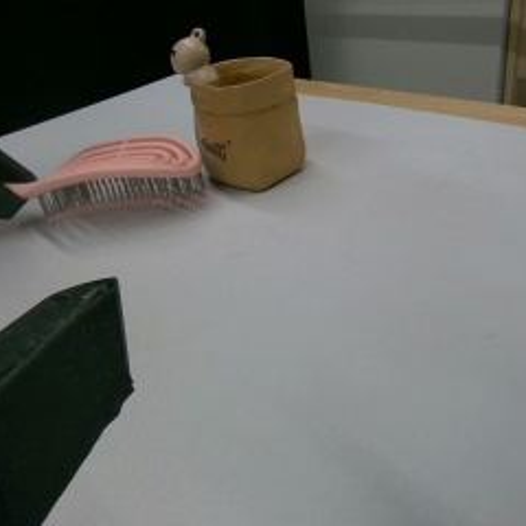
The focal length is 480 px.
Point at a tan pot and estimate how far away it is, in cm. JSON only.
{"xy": [246, 106], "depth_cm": 31.0}
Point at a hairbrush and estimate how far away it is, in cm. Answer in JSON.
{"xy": [126, 172], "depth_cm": 31.6}
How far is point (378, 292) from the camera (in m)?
0.239
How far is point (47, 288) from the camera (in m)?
0.282
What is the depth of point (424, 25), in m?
1.451
